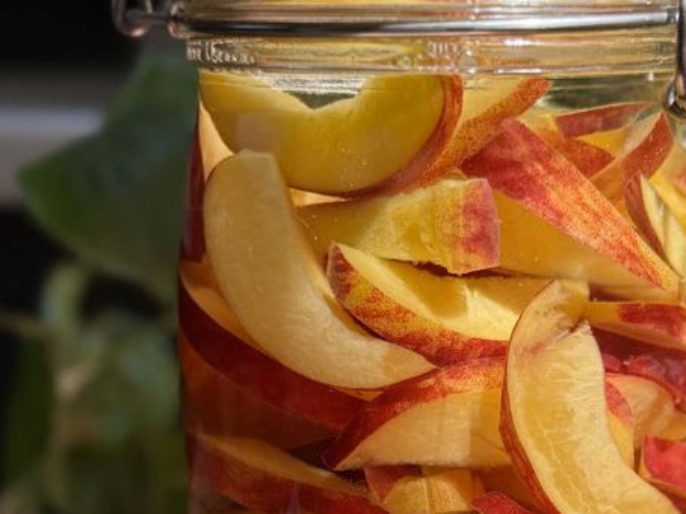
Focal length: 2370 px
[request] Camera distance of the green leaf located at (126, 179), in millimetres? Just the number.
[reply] 663
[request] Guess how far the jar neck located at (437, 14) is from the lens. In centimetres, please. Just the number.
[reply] 46.5
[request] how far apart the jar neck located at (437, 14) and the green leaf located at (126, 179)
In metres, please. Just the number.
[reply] 0.217
